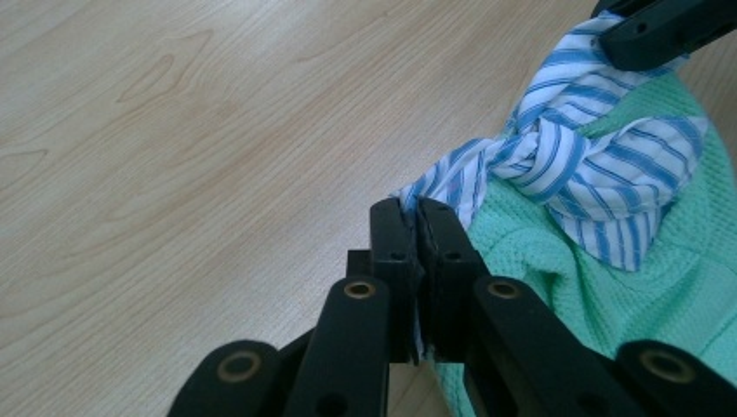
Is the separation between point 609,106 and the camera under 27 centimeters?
yes
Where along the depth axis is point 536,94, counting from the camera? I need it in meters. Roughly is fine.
Estimated at 0.12 meters.
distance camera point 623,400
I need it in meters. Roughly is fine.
Point 623,400 sits about 0.05 meters away.
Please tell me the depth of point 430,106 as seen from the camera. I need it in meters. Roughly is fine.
Its depth is about 0.19 meters.
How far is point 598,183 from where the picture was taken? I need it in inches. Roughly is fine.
It's 5 inches away.
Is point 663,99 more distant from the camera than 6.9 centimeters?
yes
